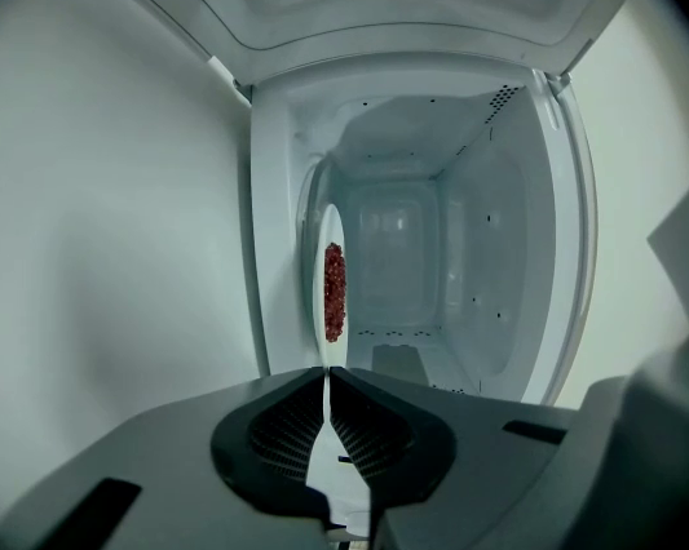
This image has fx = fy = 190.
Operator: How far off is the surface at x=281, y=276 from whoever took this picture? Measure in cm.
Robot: I'd estimate 12.5 centimeters.
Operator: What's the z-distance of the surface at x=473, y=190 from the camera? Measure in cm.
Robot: Approximately 22.5 centimeters.
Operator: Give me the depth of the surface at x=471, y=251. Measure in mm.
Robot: I'd estimate 257 millimeters.
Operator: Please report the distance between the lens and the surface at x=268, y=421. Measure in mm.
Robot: About 57 millimeters.
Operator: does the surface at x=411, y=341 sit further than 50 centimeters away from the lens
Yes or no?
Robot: no
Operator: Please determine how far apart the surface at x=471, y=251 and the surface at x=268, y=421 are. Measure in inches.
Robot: Roughly 11.9 inches in a straight line.
